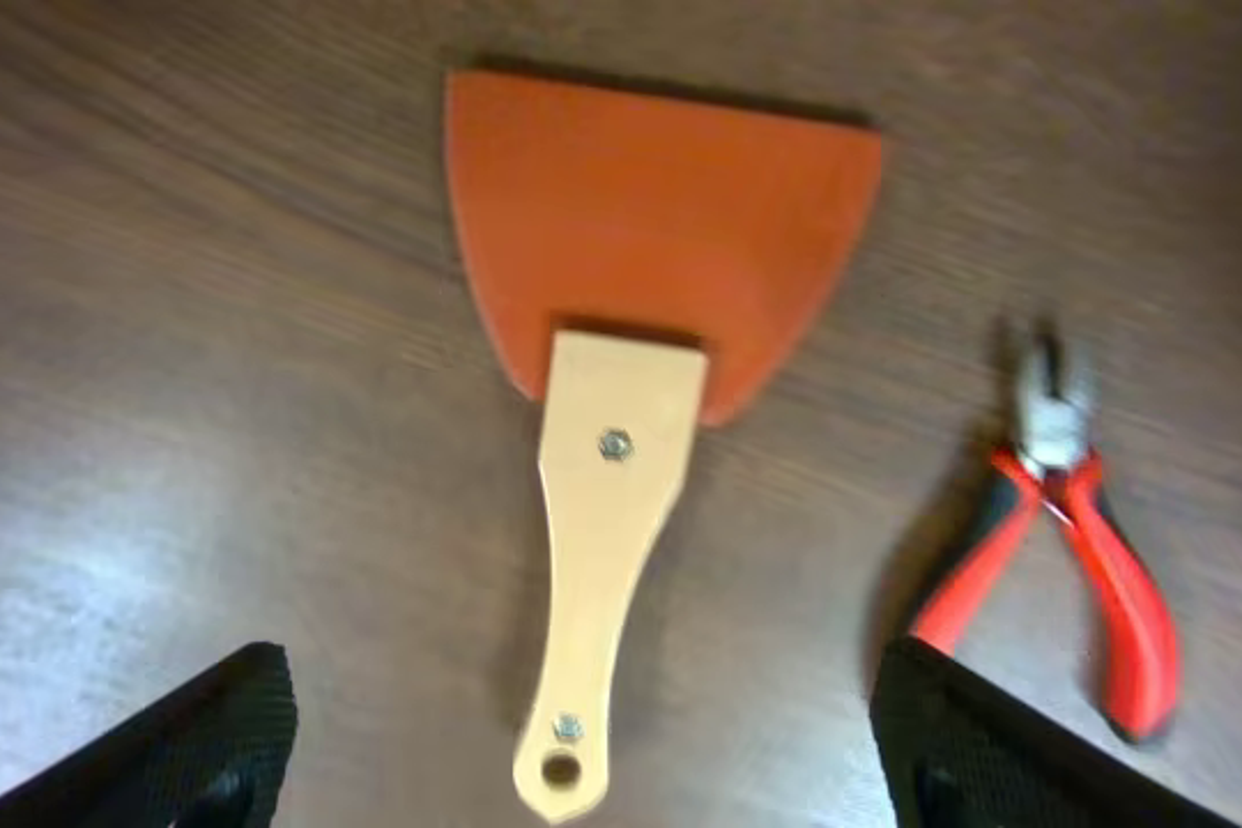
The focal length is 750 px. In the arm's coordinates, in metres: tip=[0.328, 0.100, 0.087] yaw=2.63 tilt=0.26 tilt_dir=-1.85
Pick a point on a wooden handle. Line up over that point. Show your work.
Wooden handle: at (624, 389)
Spot straight below the gripper: (606, 490)
Gap right in the image ≈ 0.003 m
Gap up in the image ≈ 0.025 m
Image right, in the arm's axes = (cos(yaw), sin(yaw)) = (cos(2.63), sin(2.63)) = (-0.872, 0.490)
Image up, in the arm's axes = (-sin(yaw), cos(yaw)) = (-0.490, -0.872)
Move = gap right * image right + gap up * image up = 0.003 * (-0.872, 0.490) + 0.025 * (-0.490, -0.872) = (-0.015, -0.020) m
New position = tip + move = (0.328, 0.100) + (-0.015, -0.020) = (0.313, 0.080) m
Length of the move = sqrt((-0.015)^2 + (-0.020)^2) = 0.025 m
Lined up before moving (within 0.02 m)? 0.025 >= 0.02, so no
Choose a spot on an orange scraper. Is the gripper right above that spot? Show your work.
Orange scraper: at (661, 215)
Spot straight below the gripper: (606, 490)
Gap right in the image ≈ 0.010 m
Gap up in the image ≈ 0.063 m
Image right, in the arm's axes = (cos(yaw), sin(yaw)) = (cos(2.63), sin(2.63)) = (-0.872, 0.490)
Image up, in the arm's axes = (-sin(yaw), cos(yaw)) = (-0.490, -0.872)
Move = gap right * image right + gap up * image up = 0.010 * (-0.872, 0.490) + 0.063 * (-0.490, -0.872) = (-0.040, -0.050) m
New position = tip + move = (0.328, 0.100) + (-0.040, -0.050) = (0.288, 0.050) m
Length of the move = sqrt((-0.040)^2 + (-0.050)^2) = 0.064 m
Lined up (within 0.02 m)? 0.064 >= 0.02, so no
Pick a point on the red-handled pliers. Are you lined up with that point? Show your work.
Red-handled pliers: at (1049, 468)
Spot straight below the gripper: (606, 490)
Gap right in the image ≈ 0.104 m
Gap up in the image ≈ 0.006 m
Image right, in the arm's axes = (cos(yaw), sin(yaw)) = (cos(2.63), sin(2.63)) = (-0.872, 0.490)
Image up, in the arm's axes = (-sin(yaw), cos(yaw)) = (-0.490, -0.872)
Move = gap right * image right + gap up * image up = 0.104 * (-0.872, 0.490) + 0.006 * (-0.490, -0.872) = (-0.094, 0.046) m
New position = tip + move = (0.328, 0.100) + (-0.094, 0.046) = (0.234, 0.146) m
Length of the move = sqrt((-0.094)^2 + 0.046^2) = 0.105 m
Lined up (within 0.02 m)? 0.105 >= 0.02, so no
